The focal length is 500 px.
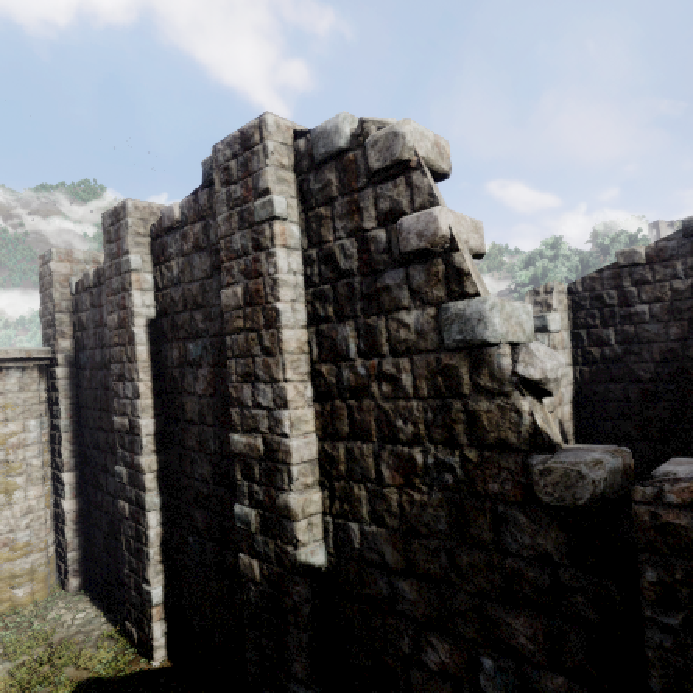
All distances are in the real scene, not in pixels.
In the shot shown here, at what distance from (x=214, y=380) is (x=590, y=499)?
19.0 feet

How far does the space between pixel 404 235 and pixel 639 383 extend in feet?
31.8

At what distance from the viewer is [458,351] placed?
15.7ft

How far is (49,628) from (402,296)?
436 inches

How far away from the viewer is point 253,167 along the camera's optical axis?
6419 mm

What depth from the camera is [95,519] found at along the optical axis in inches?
476

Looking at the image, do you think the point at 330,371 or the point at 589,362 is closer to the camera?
the point at 330,371

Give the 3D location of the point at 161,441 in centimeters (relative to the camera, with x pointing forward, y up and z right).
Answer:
(924, -175, -339)

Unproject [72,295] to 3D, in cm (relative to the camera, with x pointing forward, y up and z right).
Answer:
(1296, 131, -697)

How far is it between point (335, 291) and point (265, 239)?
1152 mm

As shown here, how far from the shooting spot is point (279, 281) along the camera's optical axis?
241 inches

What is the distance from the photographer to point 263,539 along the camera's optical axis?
21.1 feet

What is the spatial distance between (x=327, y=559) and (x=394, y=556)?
1135 millimetres

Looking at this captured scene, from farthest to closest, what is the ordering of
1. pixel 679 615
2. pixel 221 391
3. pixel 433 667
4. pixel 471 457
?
pixel 221 391 > pixel 433 667 > pixel 471 457 > pixel 679 615

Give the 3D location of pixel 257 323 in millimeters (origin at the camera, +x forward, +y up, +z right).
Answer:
(6421, 300, -1124)

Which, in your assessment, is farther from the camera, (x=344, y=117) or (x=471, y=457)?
(x=344, y=117)

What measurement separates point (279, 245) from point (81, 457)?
9667 millimetres

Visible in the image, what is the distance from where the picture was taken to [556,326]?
40.7 feet

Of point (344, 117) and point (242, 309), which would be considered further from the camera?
point (242, 309)

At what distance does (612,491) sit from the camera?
3.91m

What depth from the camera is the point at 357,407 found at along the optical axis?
576cm

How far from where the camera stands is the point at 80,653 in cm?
964

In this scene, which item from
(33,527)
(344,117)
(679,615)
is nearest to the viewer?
(679,615)
